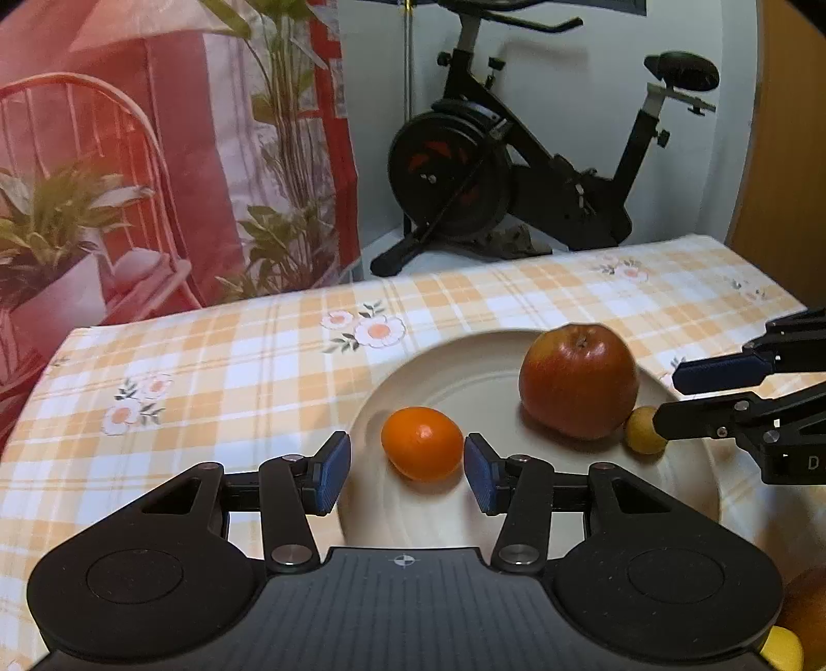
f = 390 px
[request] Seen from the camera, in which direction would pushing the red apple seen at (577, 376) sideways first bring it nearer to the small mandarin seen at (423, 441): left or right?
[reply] left
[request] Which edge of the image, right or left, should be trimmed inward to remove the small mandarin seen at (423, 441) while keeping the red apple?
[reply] left
